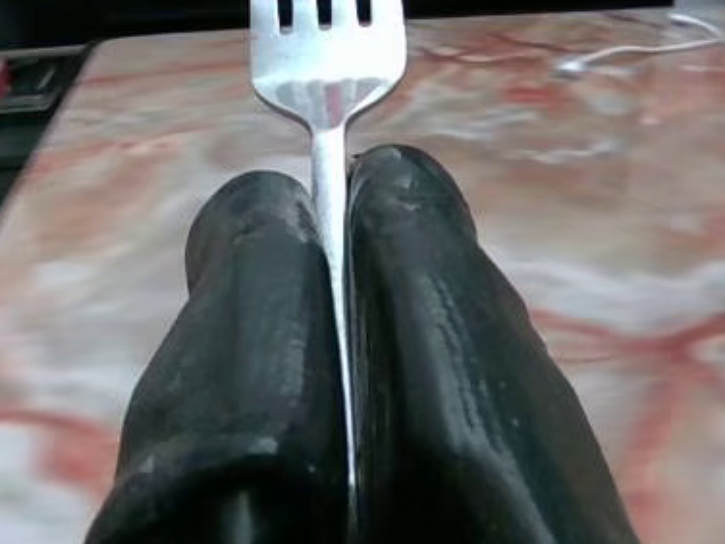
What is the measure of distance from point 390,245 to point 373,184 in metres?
0.023

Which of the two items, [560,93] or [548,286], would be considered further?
[560,93]

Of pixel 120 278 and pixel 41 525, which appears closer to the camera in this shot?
pixel 41 525

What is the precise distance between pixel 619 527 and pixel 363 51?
7.2 cm

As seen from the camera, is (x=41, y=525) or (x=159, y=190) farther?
(x=159, y=190)

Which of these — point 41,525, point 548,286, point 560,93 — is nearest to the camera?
point 41,525

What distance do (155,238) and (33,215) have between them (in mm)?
93

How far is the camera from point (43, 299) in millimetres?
402

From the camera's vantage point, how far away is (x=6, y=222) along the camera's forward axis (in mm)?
482

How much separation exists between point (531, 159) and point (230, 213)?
477 millimetres

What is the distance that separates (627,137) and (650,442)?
323 mm

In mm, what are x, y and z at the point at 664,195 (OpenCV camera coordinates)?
(185, -47, 498)

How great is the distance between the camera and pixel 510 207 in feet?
1.592

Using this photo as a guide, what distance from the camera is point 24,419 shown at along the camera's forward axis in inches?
12.74

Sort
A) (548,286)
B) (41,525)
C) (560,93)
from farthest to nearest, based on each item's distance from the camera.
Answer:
1. (560,93)
2. (548,286)
3. (41,525)

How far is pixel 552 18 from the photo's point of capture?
0.891 m

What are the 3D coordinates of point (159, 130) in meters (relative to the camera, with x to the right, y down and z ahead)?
(-0.166, -0.115, 0.626)

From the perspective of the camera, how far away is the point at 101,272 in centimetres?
42.6

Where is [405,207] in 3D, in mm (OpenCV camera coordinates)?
(5, -7, 89)

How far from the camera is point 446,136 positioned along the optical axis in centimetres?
58.7

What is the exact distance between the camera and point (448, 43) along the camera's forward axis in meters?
0.813

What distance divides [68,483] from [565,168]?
14.83 inches

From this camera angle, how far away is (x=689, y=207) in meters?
0.485
